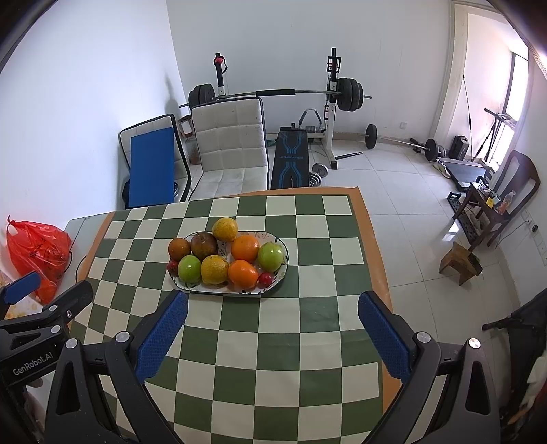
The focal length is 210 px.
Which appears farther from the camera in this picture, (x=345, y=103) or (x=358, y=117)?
(x=358, y=117)

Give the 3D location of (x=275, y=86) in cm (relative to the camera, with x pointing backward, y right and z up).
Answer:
(-175.5, 3.5, 145.6)

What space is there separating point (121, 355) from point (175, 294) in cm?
5.1

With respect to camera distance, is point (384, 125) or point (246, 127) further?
point (384, 125)

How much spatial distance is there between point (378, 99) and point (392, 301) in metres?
2.074

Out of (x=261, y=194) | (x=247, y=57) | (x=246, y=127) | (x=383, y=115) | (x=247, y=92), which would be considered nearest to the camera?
(x=261, y=194)

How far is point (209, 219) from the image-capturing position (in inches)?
22.59

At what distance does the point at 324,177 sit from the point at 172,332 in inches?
71.86

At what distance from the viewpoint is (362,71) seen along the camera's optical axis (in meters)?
1.553

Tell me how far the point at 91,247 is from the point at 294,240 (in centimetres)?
68.7

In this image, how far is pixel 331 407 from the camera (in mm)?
275

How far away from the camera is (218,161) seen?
46.62 inches

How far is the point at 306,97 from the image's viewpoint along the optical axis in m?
1.821

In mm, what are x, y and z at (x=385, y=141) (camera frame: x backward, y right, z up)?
(-2189, 1421, 1126)

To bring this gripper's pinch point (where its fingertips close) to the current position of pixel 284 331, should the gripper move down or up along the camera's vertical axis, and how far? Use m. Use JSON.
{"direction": "down", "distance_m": 0.159}

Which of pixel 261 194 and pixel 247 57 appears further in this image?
pixel 247 57

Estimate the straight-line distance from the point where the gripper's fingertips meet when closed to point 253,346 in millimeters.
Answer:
303

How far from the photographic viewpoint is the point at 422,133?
201.0 centimetres

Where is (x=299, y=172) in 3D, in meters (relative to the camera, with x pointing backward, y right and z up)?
(-1.610, 0.216, 0.464)

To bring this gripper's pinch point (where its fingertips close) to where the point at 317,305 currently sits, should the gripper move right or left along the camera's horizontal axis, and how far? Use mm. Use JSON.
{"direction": "right", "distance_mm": 93}

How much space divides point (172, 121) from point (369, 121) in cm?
209.6

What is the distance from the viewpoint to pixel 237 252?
44.3 cm

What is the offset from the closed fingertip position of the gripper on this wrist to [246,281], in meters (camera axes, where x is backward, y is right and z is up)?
(-0.270, -0.050, -0.061)

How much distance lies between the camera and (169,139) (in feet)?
3.213

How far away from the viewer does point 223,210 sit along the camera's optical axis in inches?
23.18

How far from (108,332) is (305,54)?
235.4 centimetres

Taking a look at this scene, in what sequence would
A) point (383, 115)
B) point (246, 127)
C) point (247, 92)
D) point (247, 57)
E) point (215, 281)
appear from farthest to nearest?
point (383, 115), point (247, 92), point (247, 57), point (246, 127), point (215, 281)
